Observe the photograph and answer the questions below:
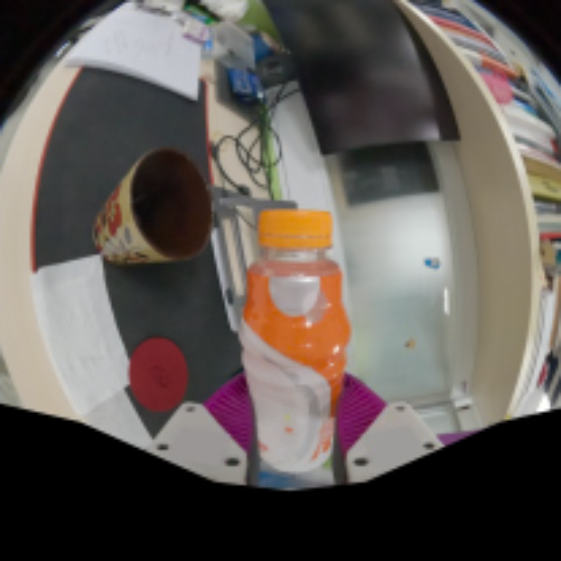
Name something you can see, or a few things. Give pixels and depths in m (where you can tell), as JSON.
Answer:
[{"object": "paper cup", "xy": [155, 207], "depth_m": 0.209}, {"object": "dark round table", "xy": [109, 163], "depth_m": 0.178}, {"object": "orange drink bottle", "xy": [294, 313], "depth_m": 0.092}, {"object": "dark panel", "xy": [353, 69]}]

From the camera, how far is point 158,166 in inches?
6.26

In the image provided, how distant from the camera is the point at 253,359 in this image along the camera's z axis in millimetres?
100

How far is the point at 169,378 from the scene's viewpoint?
0.759 feet

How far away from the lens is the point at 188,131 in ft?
0.96

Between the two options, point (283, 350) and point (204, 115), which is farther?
point (204, 115)

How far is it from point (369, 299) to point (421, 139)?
376 mm

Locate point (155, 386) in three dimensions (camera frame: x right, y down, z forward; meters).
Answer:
(-0.136, 0.115, 0.212)

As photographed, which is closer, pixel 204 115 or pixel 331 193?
pixel 204 115

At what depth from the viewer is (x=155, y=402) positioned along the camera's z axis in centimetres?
20.6

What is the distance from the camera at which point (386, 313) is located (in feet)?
1.68

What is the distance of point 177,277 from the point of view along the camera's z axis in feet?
0.89

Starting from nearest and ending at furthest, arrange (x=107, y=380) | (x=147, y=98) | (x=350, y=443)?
1. (x=350, y=443)
2. (x=107, y=380)
3. (x=147, y=98)

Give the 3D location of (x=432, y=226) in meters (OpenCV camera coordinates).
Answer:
(0.332, -0.118, 0.433)

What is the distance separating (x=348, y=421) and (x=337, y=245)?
0.45 metres

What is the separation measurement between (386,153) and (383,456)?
55.4 cm

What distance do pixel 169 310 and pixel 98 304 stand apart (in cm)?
9.4

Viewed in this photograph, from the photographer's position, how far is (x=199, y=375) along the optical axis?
278mm
